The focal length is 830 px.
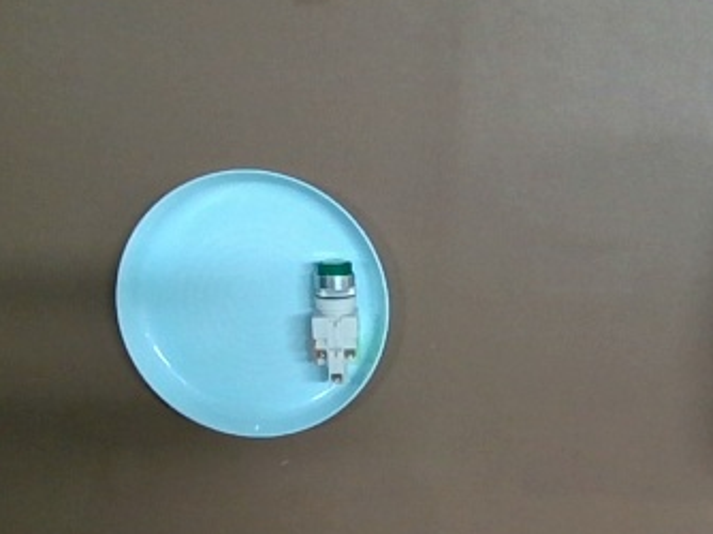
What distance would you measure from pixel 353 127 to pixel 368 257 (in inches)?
3.40

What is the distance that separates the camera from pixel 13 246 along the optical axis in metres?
0.596

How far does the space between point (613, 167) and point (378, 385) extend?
0.727ft

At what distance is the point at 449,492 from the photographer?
1.963 ft

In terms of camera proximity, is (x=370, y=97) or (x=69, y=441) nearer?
(x=370, y=97)

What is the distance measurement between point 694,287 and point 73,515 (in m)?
0.486

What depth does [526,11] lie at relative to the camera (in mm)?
543

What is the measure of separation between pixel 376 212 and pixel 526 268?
11.0cm

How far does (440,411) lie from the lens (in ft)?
1.935

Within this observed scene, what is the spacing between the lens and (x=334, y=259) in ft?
1.886

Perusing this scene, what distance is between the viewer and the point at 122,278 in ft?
1.902

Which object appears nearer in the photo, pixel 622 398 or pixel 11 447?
pixel 622 398

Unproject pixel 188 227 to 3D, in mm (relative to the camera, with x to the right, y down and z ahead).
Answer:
(-113, -25, 581)

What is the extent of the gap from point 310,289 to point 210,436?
134 millimetres

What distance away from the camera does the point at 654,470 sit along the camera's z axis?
0.583 meters

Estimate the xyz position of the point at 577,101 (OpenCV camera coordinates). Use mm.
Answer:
(146, -109, 549)

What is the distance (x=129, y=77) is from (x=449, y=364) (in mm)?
287

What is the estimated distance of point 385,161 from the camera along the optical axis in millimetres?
566

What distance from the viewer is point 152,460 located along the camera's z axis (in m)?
0.613

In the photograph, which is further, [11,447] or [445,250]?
[11,447]

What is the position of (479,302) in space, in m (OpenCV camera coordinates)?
(0.086, 0.025, 0.575)
